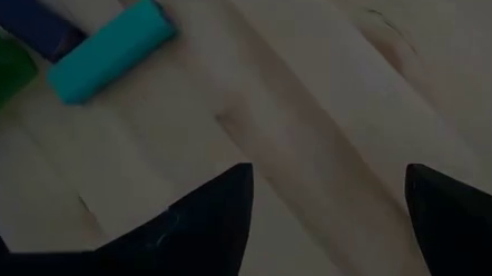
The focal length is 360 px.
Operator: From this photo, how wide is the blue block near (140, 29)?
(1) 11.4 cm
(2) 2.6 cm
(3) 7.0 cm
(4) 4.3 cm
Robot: (2) 2.6 cm
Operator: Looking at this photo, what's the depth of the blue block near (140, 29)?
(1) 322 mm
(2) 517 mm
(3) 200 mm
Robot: (3) 200 mm
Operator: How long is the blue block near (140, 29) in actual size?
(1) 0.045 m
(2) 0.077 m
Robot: (2) 0.077 m
